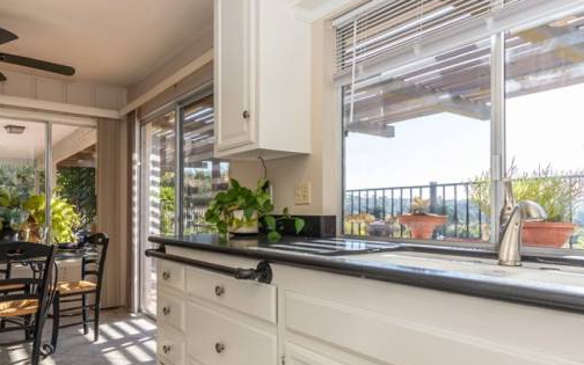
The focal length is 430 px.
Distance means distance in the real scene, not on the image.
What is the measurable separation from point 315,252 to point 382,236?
67 centimetres

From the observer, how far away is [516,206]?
1.35 metres

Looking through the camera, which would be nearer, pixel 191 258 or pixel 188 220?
pixel 191 258

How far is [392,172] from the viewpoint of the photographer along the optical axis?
6.81ft

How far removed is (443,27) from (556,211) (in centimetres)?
84

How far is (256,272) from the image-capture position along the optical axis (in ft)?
4.78

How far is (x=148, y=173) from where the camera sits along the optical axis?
14.6 feet

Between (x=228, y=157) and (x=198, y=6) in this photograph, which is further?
(x=198, y=6)

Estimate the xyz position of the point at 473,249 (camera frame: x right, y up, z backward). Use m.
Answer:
(0.66, -0.25, -1.63)

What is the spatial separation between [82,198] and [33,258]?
2.05 metres

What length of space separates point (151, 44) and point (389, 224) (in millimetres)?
2667

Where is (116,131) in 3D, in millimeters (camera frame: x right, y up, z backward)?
(-1985, 567, -4793)

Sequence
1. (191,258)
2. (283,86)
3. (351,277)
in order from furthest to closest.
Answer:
1. (283,86)
2. (191,258)
3. (351,277)

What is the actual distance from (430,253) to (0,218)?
9.83ft

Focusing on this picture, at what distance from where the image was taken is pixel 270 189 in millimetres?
2606

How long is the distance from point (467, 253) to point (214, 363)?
1.07m

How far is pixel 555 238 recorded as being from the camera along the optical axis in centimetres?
150

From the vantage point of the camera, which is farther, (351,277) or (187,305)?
(187,305)

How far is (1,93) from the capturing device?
13.4 feet

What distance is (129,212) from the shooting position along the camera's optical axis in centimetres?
462

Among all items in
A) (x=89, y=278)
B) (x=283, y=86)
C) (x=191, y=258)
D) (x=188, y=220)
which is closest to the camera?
(x=191, y=258)

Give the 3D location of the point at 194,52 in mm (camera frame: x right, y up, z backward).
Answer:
(-816, 1058, -3607)

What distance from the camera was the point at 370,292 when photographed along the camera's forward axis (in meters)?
1.14
